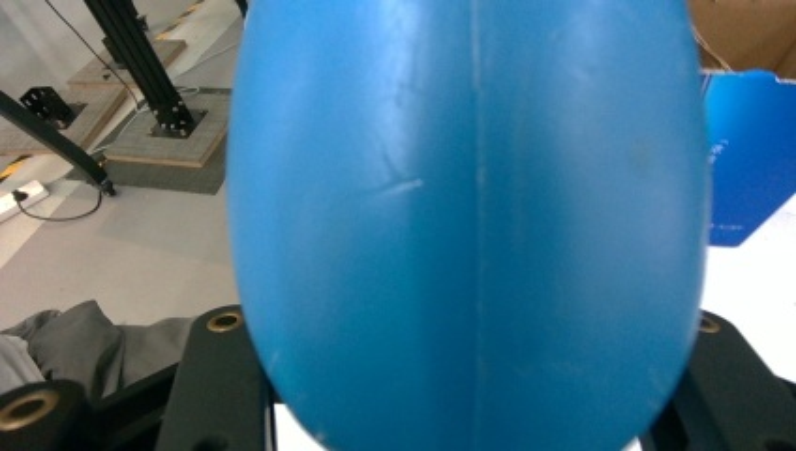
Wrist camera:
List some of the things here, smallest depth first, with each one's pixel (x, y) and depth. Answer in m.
1. gray cloth: [79, 344]; 0.388 m
2. black metal stand: [119, 21]; 1.211 m
3. black metal stand: [74, 158]; 1.282 m
4. black metal stand: [42, 102]; 1.558 m

